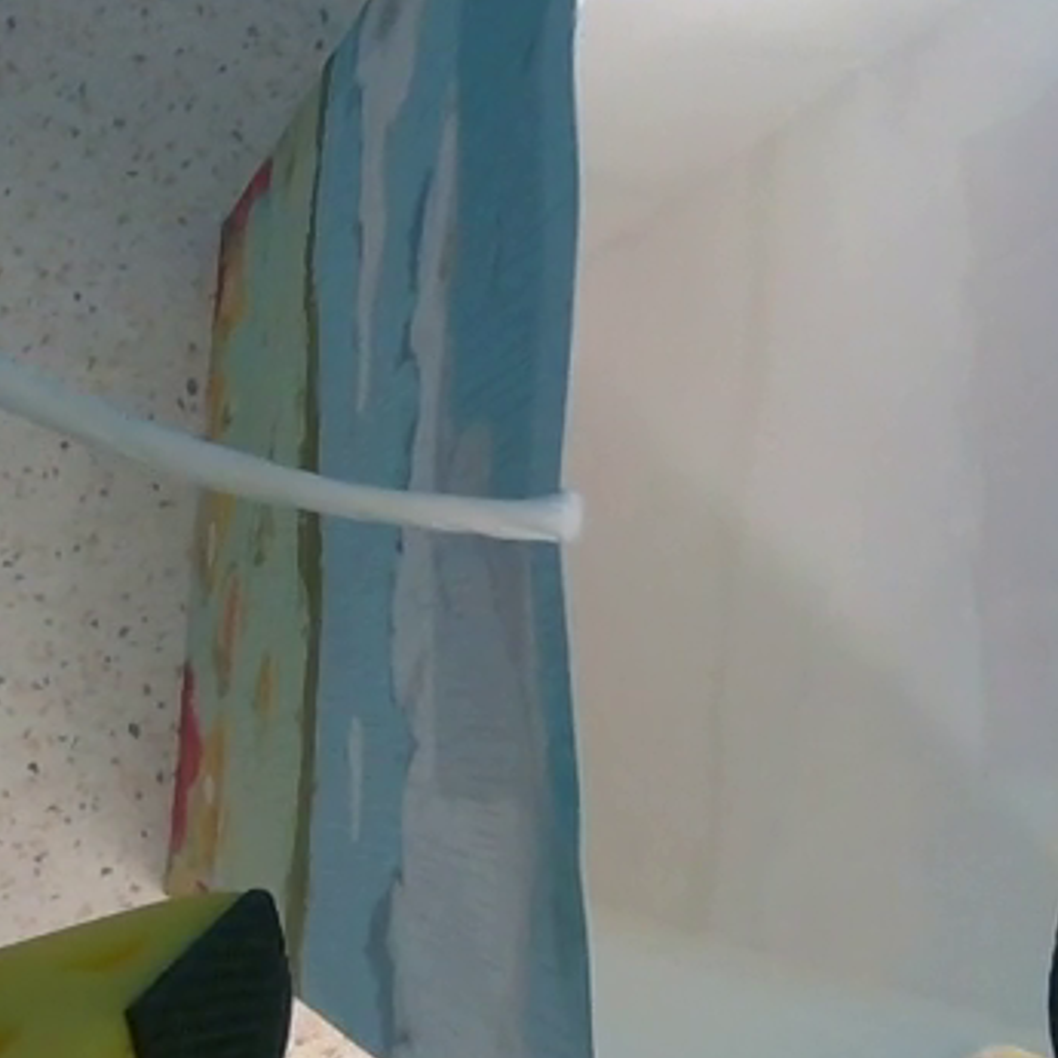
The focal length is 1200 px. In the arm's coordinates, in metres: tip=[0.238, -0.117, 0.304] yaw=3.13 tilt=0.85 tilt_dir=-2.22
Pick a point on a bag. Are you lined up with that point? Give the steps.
Bag: pixel (676, 249)
Going straight down, the gripper lands at: (96, 787)
Gap right in the image ≈ 0.124 m
Gap up in the image ≈ 0.151 m
Image right, in the arm's axes = (cos(yaw), sin(yaw)) = (cos(3.13), sin(3.13)) = (-1.000, 0.012)
Image up, in the arm's axes = (-sin(yaw), cos(yaw)) = (-0.012, -1.000)
Move = gap right × image right + gap up × image up = 0.124 × (-1.000, 0.012) + 0.151 × (-0.012, -1.000) = (-0.126, -0.150) m
New position = tip + move = (0.238, -0.117) + (-0.126, -0.150) = (0.112, -0.267) m
Length of the move = √((-0.126)² + (-0.150)²) = 0.196 m
Lined up (within 0.02 m)? 0.196 ≥ 0.02, so no
